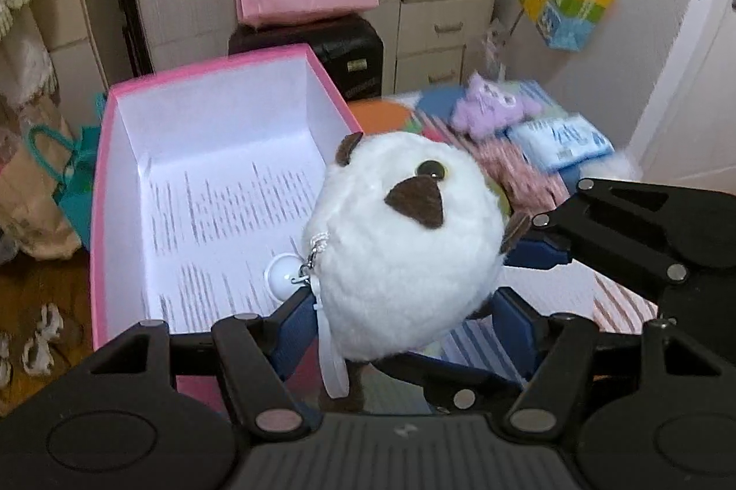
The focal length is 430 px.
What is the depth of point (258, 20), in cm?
86.1
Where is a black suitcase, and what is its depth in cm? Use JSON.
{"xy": [347, 46], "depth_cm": 92.0}
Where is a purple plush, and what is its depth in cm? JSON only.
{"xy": [486, 109], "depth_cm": 48.7}
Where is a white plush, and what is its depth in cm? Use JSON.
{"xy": [396, 282], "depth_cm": 12.8}
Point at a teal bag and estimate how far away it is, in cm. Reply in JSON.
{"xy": [77, 180], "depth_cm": 80.8}
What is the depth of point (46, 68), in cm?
80.9
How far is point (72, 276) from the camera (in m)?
0.952
